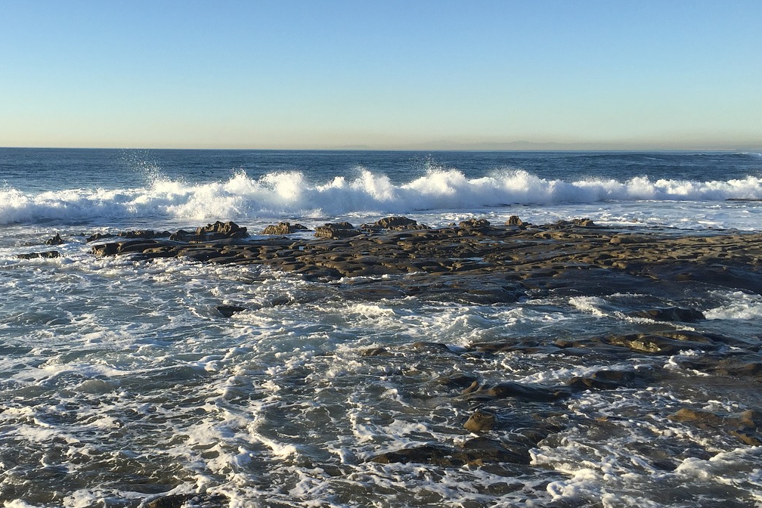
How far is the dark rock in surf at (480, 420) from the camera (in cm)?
683.2
